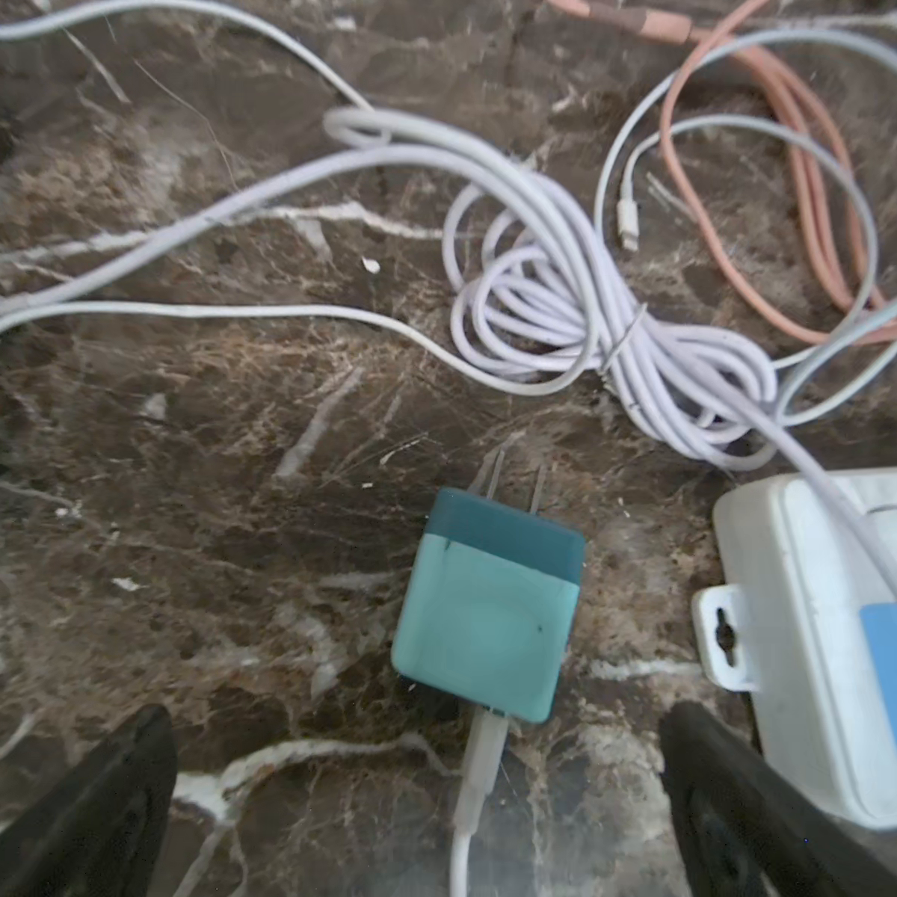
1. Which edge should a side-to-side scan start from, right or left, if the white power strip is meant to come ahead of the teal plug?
right
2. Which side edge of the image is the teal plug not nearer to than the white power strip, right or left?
right
